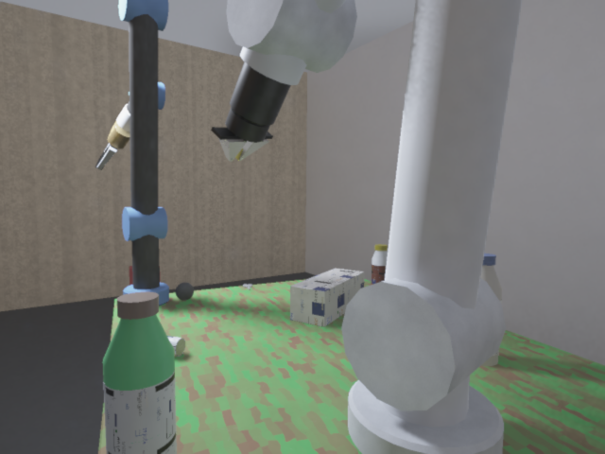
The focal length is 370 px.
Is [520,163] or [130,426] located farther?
[520,163]

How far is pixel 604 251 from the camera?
2.110 metres

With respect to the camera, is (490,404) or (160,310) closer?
(490,404)

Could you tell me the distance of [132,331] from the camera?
27.4 centimetres

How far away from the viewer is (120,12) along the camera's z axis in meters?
0.708

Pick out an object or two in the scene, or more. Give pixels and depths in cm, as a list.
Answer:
- bottle (140, 381): 26.9 cm
- ball (184, 291): 79.5 cm
- box (324, 296): 65.0 cm

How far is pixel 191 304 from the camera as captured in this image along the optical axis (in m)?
0.786

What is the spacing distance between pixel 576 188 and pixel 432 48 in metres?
2.472

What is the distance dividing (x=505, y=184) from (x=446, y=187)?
263.2 cm

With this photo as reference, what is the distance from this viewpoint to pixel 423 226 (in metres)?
0.305

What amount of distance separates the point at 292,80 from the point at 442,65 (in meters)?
0.229

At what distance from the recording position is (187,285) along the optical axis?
0.804m

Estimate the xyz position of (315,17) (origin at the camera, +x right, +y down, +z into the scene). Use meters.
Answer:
(0.014, -0.235, 0.410)

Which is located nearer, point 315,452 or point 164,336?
point 164,336

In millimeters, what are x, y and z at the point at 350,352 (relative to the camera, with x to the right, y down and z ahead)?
(45, 118, 346)

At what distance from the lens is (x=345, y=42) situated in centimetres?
45.7

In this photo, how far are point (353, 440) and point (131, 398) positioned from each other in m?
0.204

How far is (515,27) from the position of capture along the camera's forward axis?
286 mm
